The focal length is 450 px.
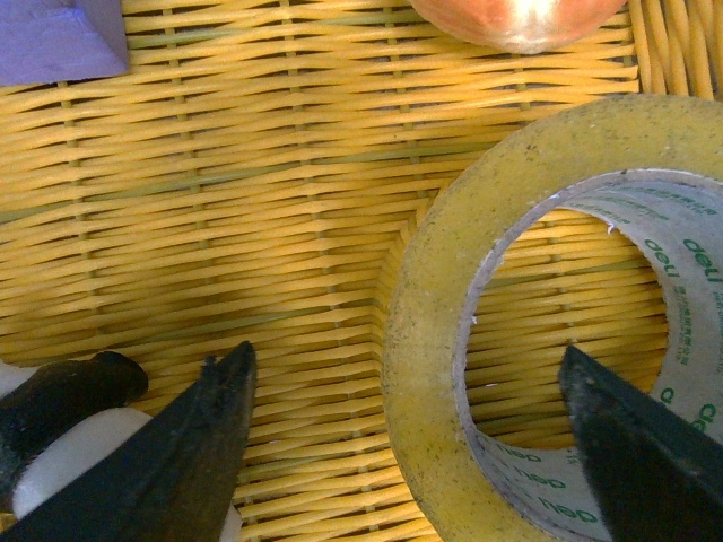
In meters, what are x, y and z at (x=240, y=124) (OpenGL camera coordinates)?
(-0.037, 0.047, -0.137)

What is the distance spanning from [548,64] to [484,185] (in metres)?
0.08

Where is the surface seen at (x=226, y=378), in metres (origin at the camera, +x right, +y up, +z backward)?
(-0.025, -0.019, -0.084)

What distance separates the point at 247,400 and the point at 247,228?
5.9 centimetres

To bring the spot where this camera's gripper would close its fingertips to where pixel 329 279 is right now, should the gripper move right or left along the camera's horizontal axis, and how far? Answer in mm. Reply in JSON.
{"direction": "left", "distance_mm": 20}

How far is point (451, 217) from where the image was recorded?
8.9cm

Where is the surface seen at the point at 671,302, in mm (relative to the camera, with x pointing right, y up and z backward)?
(94, -7, -135)

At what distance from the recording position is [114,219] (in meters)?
0.13

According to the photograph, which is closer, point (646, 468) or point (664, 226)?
point (646, 468)

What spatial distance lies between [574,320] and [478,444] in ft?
0.23

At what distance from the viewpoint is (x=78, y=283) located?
0.13 metres

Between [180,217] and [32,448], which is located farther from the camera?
[180,217]

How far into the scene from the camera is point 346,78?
0.14 metres

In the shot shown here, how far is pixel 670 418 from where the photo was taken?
0.08 metres

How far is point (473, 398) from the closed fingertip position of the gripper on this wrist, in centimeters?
5.2

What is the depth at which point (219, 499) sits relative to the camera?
0.08 meters

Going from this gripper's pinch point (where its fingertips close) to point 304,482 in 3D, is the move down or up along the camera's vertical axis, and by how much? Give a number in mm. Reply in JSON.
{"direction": "down", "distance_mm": 44}

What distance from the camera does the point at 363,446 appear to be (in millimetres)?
136

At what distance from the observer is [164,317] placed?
0.439 ft

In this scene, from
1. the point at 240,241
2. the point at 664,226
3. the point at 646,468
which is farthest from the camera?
the point at 240,241

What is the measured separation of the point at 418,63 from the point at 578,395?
0.11 m

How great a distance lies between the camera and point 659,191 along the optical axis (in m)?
0.10

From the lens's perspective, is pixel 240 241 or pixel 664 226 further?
pixel 240 241

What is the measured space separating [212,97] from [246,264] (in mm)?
52

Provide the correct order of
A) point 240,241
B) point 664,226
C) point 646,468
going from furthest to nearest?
point 240,241, point 664,226, point 646,468

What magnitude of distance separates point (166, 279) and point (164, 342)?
1.9cm

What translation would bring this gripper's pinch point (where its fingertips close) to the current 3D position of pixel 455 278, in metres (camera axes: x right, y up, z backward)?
(0.009, 0.018, 0.012)
